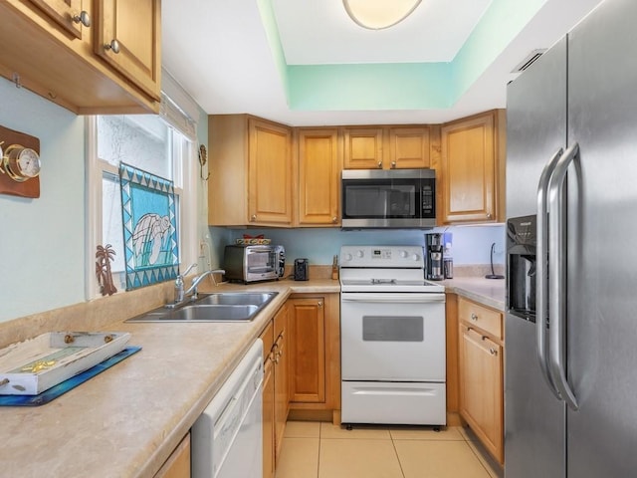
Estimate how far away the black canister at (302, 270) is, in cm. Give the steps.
Edge pixels: (301, 258), (301, 281)
True span ~ 18.4 cm
Span in pixels = 281 - 258 = 23 px
Focal length ~ 330 px
Depth = focal length * true span / span in pixels = 330 * 18.4 / 23 = 264.0 cm
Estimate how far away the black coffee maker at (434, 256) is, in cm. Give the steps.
Edge pixels: (434, 232), (434, 280)
True span ~ 37.4 cm
Span in pixels = 280 - 232 = 48 px
Depth = focal length * true span / span in pixels = 330 * 37.4 / 48 = 257.1 cm
